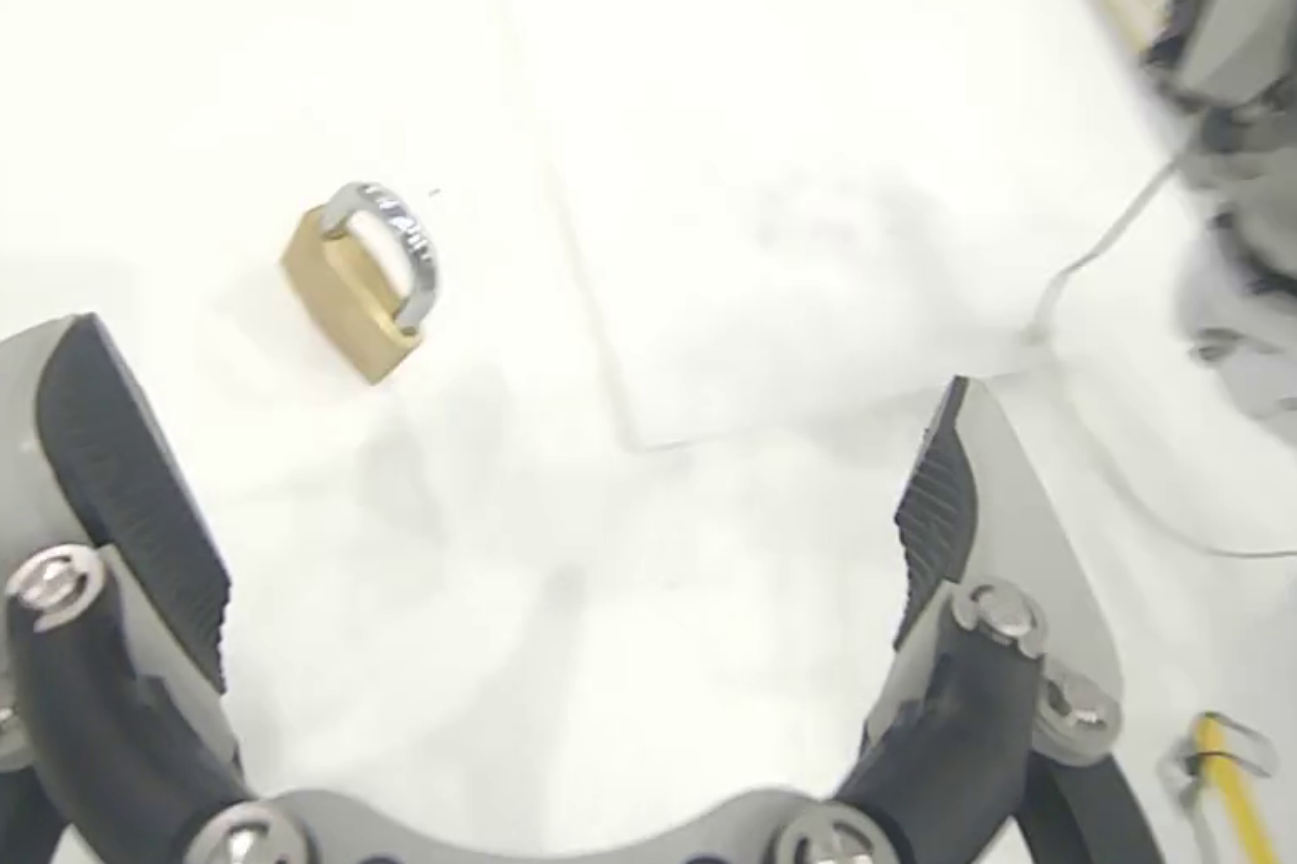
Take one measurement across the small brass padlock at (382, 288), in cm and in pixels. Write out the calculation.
Actual span ≈ 4.3 cm
Opposite edges: (315, 207), (421, 335)
Span in pixels = √((421 − 315)² + (335 − 207)²) = 166 px
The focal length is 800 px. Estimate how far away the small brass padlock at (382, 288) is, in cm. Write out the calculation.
Depth = focal length × actual span / span in pixels = 800 × 4.3 / 166 = 20.7 cm
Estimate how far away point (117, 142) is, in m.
0.22
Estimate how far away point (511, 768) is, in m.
0.22
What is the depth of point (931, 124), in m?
0.42
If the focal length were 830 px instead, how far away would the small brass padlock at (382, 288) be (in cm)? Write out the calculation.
Depth = focal length × actual span / span in pixels = 830 × 4.3 / 166 = 21.5 cm
